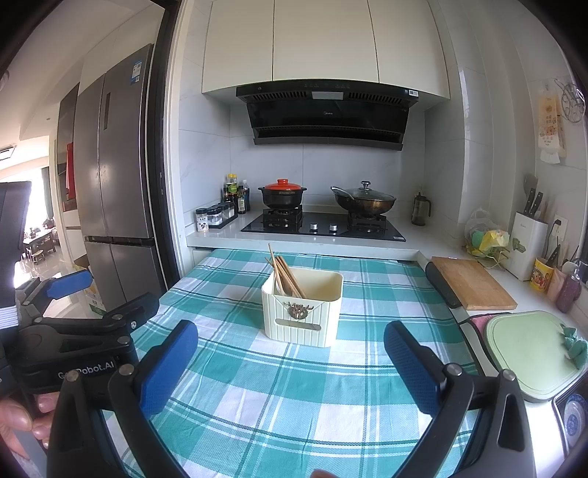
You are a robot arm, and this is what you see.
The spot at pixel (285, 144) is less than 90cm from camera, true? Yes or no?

no

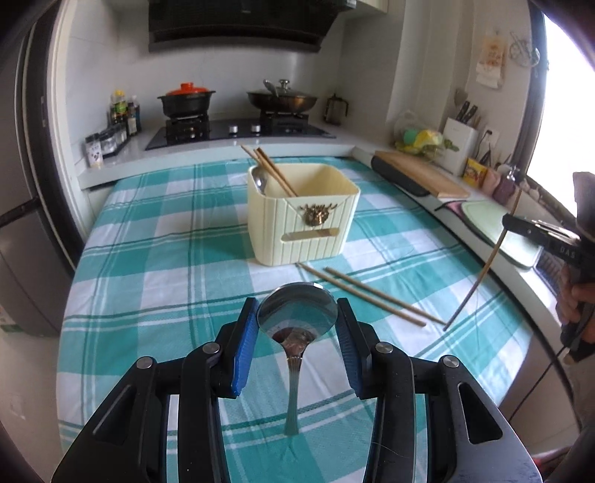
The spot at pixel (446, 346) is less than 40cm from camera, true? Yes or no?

yes

